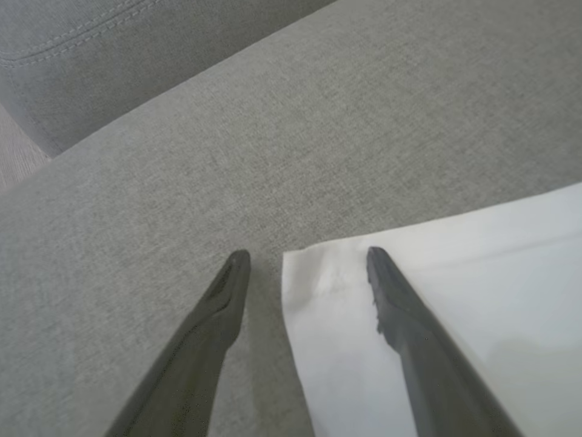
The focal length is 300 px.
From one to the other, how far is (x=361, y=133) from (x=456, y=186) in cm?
4.1

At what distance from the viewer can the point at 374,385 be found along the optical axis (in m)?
0.084

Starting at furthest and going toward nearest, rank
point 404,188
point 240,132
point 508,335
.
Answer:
point 240,132
point 404,188
point 508,335

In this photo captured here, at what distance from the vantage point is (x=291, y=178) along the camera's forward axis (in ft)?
0.380

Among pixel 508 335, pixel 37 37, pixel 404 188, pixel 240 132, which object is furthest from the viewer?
pixel 37 37

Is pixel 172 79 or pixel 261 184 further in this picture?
pixel 172 79

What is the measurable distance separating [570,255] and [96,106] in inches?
12.31

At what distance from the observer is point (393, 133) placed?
0.379 feet

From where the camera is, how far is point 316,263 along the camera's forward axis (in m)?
0.102

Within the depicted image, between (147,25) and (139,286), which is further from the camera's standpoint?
(147,25)

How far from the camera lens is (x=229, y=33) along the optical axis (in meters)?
0.254

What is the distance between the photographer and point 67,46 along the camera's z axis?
0.221m

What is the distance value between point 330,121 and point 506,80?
7.5cm

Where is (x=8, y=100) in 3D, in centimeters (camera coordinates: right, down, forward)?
(-23.4, -9.8, 24.9)

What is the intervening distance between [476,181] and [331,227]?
0.055m

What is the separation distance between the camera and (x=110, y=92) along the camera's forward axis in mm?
244

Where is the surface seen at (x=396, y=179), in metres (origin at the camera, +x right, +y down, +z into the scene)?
(0.039, -0.014, 0.108)

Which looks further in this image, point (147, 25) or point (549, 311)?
point (147, 25)

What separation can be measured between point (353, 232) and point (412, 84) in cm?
7.1

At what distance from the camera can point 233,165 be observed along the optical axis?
0.406 feet

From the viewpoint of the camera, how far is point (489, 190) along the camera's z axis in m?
0.101

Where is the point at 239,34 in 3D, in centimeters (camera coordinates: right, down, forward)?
(-4.3, -15.6, 25.8)

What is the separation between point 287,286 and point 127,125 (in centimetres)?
12.0
